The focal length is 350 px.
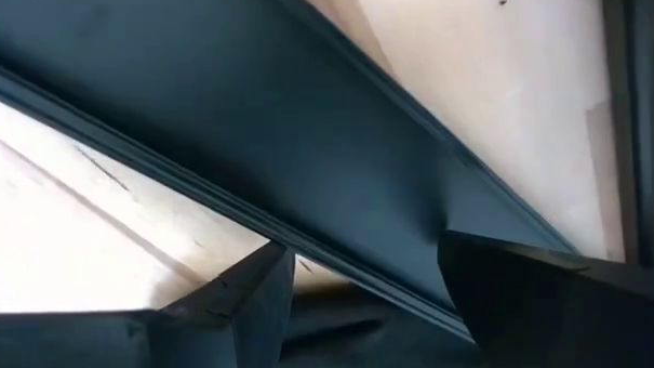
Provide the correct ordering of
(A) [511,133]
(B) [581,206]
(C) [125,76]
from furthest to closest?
(B) [581,206] → (A) [511,133] → (C) [125,76]

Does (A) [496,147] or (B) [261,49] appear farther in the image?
(A) [496,147]

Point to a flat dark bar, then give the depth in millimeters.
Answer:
[312, 129], 93 millimeters

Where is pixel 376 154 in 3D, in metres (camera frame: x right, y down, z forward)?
(0.014, -0.008, 0.099)

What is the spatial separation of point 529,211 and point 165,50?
12.0 centimetres

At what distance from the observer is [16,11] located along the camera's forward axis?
72 millimetres

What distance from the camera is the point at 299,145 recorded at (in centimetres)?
9.5

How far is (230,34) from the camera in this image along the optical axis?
7.9 centimetres

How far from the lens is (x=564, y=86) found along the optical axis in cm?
9.4

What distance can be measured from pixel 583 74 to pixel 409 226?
65 mm

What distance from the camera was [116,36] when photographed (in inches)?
3.01

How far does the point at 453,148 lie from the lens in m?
0.101

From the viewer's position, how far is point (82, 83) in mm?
80

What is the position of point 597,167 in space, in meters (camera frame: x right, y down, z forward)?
(0.089, -0.006, 0.113)

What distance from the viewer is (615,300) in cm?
5.1

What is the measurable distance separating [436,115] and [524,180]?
0.042 m

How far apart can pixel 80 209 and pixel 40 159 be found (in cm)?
1.6
